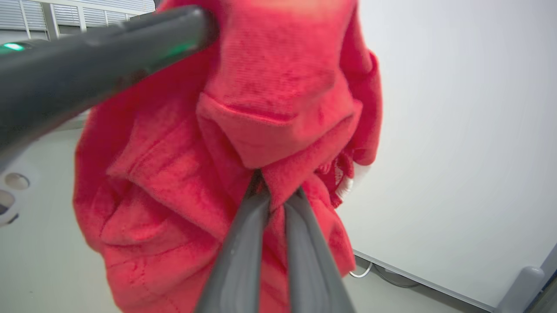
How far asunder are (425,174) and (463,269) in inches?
11.50

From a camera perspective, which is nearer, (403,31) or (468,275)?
(403,31)

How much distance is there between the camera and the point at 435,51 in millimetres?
447

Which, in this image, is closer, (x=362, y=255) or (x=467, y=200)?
(x=467, y=200)

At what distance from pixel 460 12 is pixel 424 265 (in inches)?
25.50

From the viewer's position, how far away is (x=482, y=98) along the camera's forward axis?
1.404 feet

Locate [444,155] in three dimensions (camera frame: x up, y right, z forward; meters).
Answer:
(0.000, 0.405, 0.498)

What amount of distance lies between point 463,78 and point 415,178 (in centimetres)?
25.4

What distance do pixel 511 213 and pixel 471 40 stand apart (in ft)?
1.306

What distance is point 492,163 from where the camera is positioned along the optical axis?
1.482 feet

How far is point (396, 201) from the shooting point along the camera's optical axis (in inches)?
23.27

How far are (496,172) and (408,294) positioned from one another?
467mm

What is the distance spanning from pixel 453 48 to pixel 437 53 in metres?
0.030

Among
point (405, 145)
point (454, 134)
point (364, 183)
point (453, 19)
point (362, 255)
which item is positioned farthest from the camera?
point (362, 255)

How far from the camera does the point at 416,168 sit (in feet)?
1.766

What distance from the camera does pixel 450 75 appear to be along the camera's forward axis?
1.466ft

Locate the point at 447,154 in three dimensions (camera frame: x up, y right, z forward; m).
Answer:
(0.003, 0.408, 0.494)

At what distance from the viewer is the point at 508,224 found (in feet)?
1.532

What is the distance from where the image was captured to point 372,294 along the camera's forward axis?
0.658 m

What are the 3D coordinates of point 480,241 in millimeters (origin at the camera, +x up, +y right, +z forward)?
(-216, 516, 508)

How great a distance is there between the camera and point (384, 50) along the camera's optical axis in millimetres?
497

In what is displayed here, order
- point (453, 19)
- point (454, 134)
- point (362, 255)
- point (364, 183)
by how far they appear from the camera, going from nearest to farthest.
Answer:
1. point (453, 19)
2. point (454, 134)
3. point (364, 183)
4. point (362, 255)
